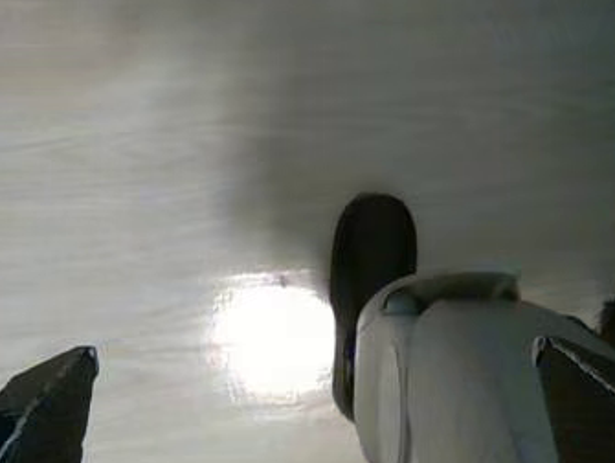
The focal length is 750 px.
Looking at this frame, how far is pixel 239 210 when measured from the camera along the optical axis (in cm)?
61.0

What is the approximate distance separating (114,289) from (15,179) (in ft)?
0.397

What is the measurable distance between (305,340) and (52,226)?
230 mm

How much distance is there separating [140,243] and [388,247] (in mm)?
202

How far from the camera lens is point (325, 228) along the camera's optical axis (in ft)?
2.018

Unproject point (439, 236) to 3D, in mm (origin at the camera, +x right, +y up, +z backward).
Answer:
(106, -4, -611)

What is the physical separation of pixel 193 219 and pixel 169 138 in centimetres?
6.8

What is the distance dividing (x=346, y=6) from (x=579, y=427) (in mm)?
539

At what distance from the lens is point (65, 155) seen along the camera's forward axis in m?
0.599

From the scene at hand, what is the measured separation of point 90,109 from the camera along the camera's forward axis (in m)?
0.597

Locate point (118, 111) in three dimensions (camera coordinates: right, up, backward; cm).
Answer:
(-15.4, 9.7, -59.9)

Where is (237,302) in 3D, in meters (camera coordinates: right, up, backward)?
(-0.059, -0.059, -0.619)

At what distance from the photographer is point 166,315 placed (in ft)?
2.022

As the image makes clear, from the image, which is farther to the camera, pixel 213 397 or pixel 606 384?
pixel 213 397

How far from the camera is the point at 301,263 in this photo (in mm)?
617

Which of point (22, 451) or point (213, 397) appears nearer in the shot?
point (22, 451)

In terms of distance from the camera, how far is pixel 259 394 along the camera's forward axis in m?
0.628

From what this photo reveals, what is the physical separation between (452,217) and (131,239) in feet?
0.859

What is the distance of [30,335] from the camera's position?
613mm

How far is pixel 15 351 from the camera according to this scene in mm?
614
